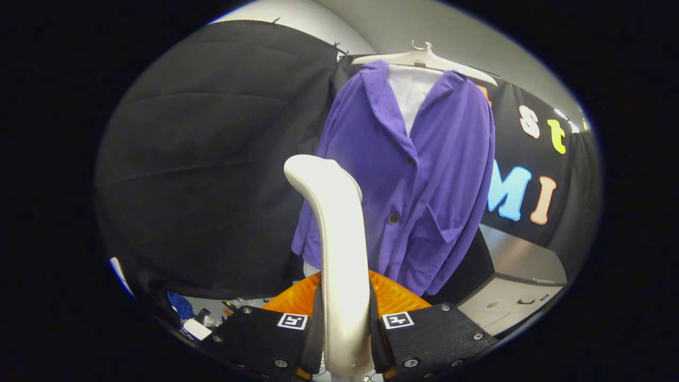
What depth does the camera see the purple jacket located at (x=408, y=180) at? around 0.290 m
how far away is the garment steamer located at (x=339, y=254) from the camera in this shot around 0.111 m
How far away from the viewer does the white shirt located at (x=411, y=90) sit? around 0.276 m
